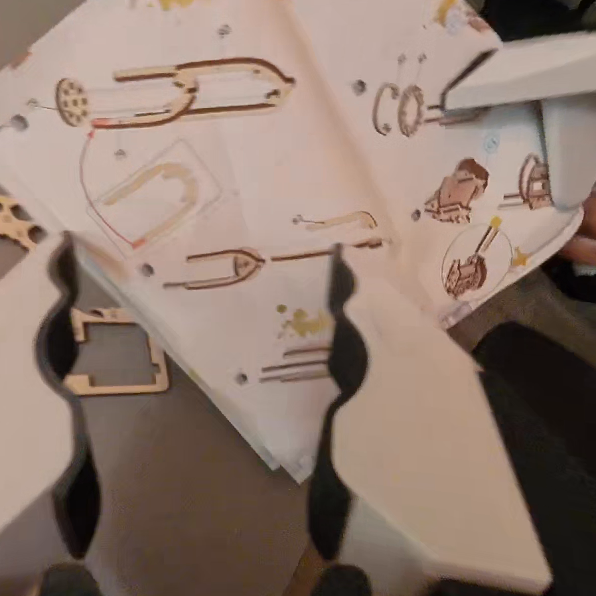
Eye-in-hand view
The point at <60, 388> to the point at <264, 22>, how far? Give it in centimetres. Roughly 11.2cm
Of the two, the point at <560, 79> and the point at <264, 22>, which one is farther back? The point at <560, 79>
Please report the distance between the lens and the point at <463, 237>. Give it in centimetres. Roughly 19.9cm
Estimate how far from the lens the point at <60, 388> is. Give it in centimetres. Roughly 8.2cm
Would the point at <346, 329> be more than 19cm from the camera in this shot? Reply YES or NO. NO
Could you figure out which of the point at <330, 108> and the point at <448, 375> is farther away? The point at <330, 108>
